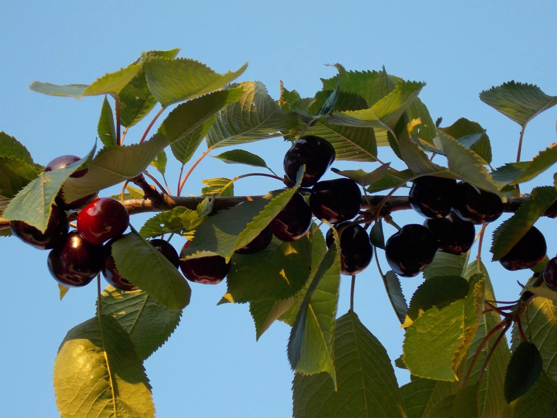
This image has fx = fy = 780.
Input: Find the distance between the dark red cherry at pixel (47,236) and the camera. Report lengths in cm.
Output: 34.0 cm
Input: How far does the camera sit from the green leaf at pixel (317,320)? Report lengths in cm.
Output: 30.0 cm
Input: Give the depth of the cherry stem at pixel (492,350) relative to the camera. Report lengths in cm.
Output: 37.2 cm
